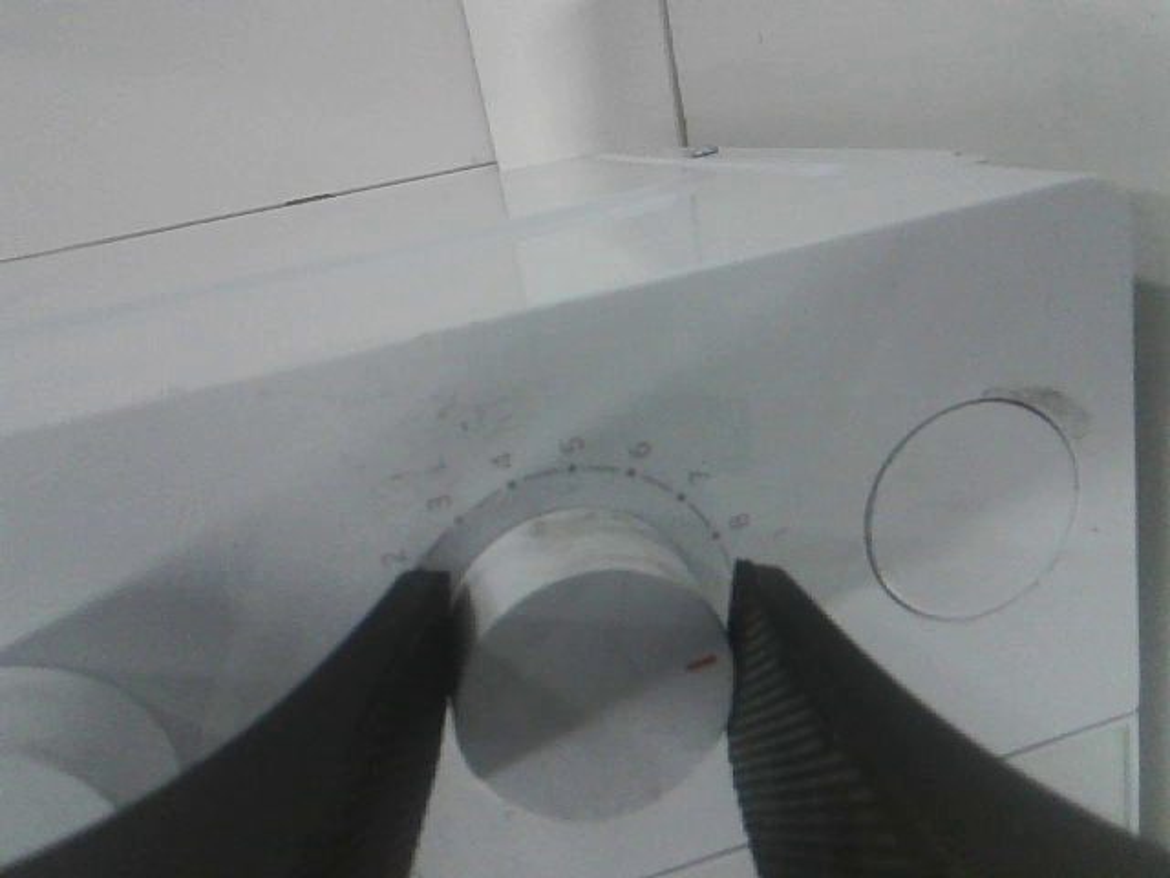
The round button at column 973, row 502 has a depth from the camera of 14 centimeters.
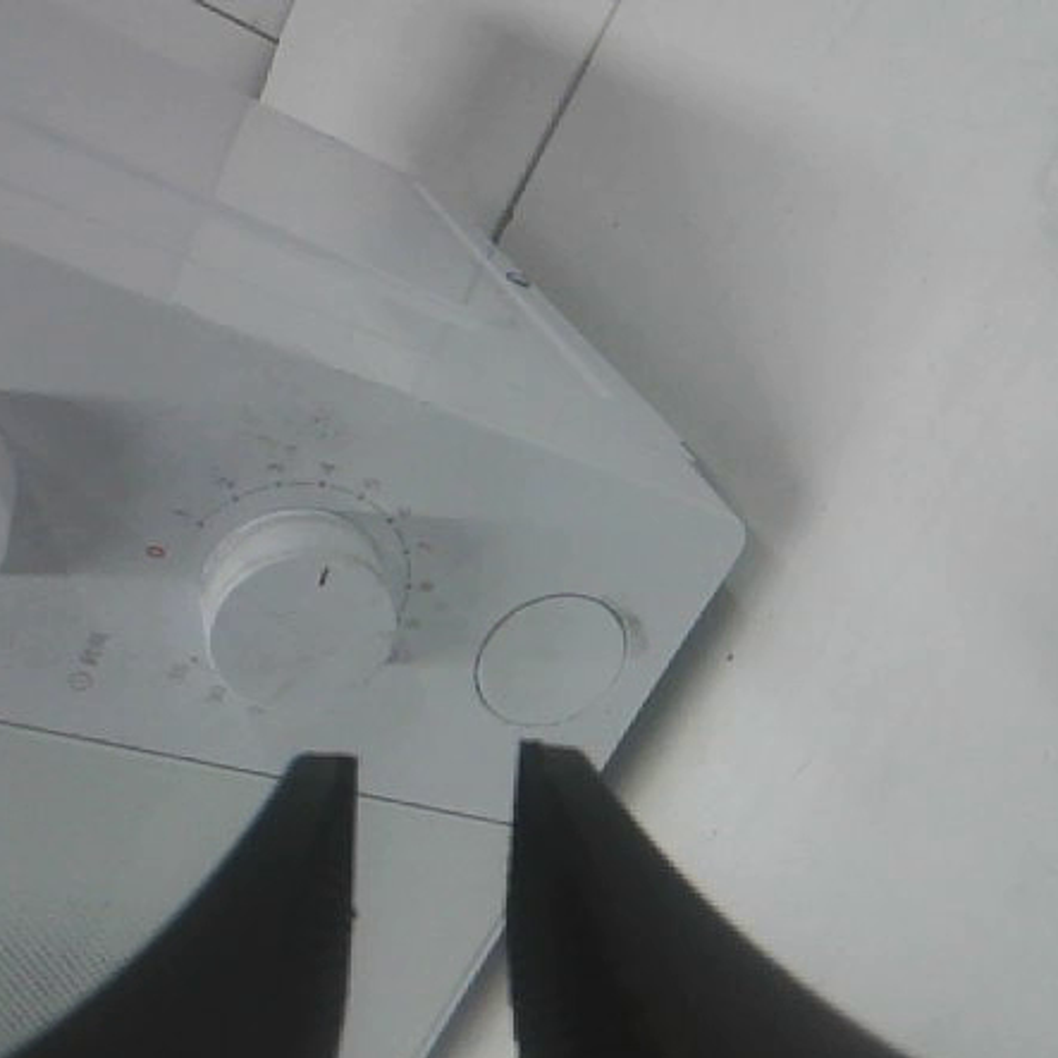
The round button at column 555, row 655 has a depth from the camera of 26 centimeters.
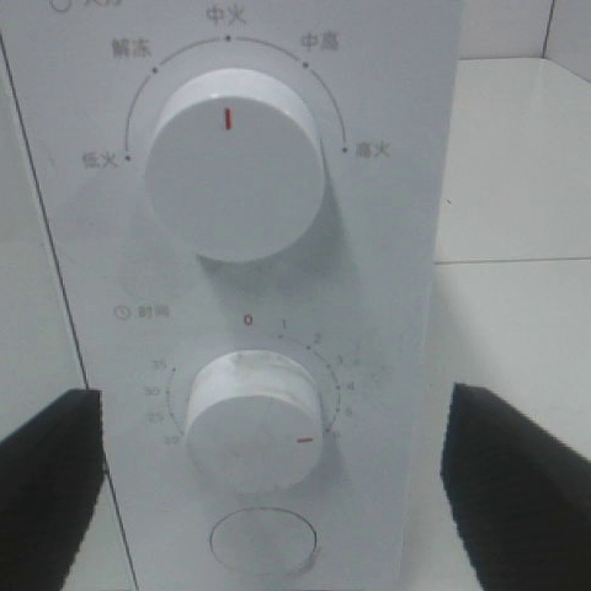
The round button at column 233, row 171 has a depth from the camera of 13 centimeters.
